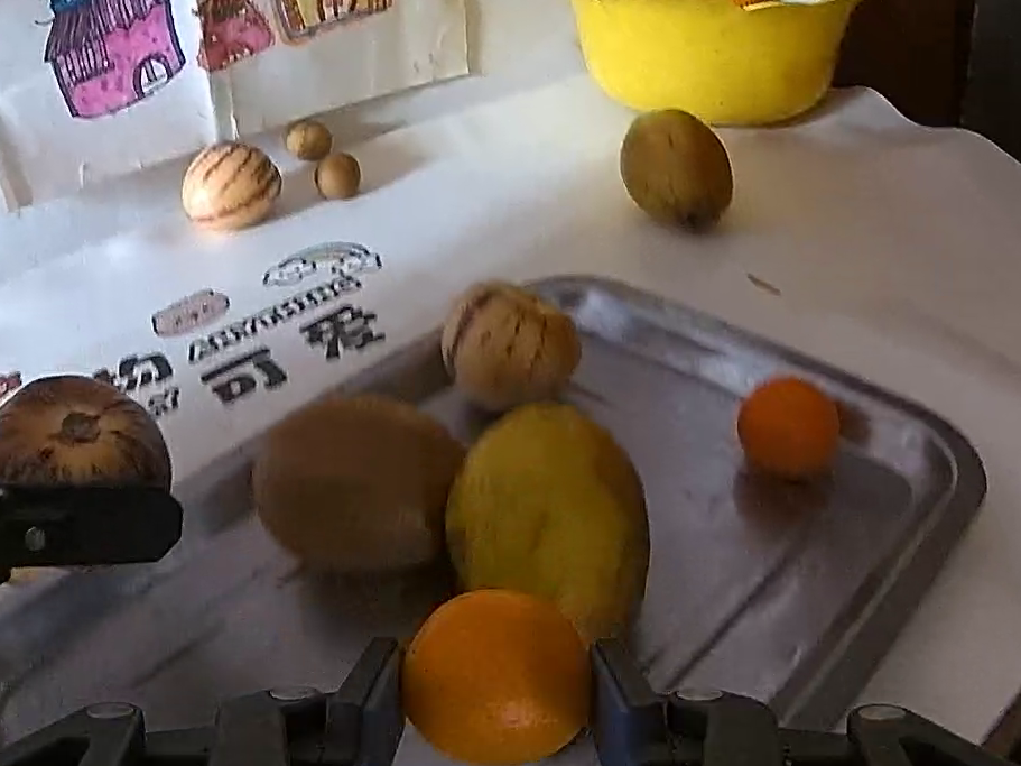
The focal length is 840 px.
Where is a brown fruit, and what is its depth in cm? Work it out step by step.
Position in the image: (359, 497)
Edge pixels: (333, 575), (373, 393)
Apparent size = sqrt((373 - 333)**2 + (575 - 393)**2) = 186 px
True size ~ 5.2 cm
Distance = focal length * true size / apparent size = 840 * 5.2 / 186 = 23.5 cm
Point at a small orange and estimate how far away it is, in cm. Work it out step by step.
Position in the image: (787, 427)
Edge pixels: (781, 482), (797, 377)
Apparent size = sqrt((797 - 781)**2 + (482 - 377)**2) = 106 px
True size ~ 3.3 cm
Distance = focal length * true size / apparent size = 840 * 3.3 / 106 = 26.2 cm
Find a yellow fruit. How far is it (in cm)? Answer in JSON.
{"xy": [549, 517], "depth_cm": 19.2}
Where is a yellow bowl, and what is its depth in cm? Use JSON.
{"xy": [712, 52], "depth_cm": 42.5}
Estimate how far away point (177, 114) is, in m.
0.427
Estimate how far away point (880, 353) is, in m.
0.305
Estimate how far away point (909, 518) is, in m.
0.231
